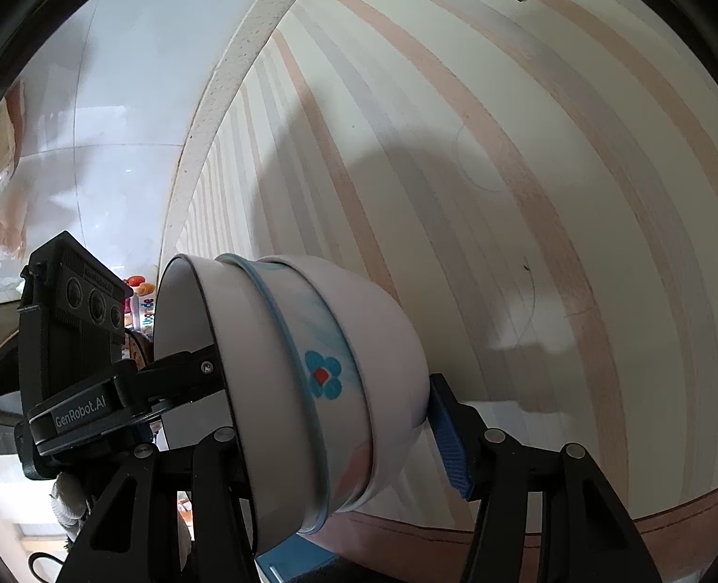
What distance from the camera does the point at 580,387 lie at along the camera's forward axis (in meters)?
0.077

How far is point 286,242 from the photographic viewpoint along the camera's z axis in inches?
8.07

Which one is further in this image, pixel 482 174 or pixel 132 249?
pixel 132 249

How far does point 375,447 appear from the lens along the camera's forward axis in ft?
0.280

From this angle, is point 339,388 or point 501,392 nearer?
point 339,388

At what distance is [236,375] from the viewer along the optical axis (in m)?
0.065

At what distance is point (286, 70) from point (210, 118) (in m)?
0.166

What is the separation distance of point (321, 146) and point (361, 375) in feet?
0.475

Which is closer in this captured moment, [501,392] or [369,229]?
[501,392]

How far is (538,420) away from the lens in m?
0.089

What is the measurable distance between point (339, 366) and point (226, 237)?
0.274 meters

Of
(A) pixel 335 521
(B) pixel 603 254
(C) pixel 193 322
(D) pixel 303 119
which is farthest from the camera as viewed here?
(A) pixel 335 521

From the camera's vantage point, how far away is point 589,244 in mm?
73

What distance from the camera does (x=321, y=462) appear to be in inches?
2.97

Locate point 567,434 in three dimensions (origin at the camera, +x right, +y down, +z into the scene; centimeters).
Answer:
(7.9, 5.3, 7.9)

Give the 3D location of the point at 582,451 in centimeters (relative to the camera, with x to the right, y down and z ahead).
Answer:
(6.9, 4.8, 5.9)

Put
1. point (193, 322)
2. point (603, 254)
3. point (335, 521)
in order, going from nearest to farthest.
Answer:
point (603, 254)
point (193, 322)
point (335, 521)

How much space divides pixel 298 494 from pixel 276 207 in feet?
0.639

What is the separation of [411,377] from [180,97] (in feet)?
1.276

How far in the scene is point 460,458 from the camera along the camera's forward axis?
72 mm

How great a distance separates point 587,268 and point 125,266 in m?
0.736

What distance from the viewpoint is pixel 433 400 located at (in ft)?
0.343

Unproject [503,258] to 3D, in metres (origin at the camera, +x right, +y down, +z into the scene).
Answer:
(0.053, -0.013, 0.098)
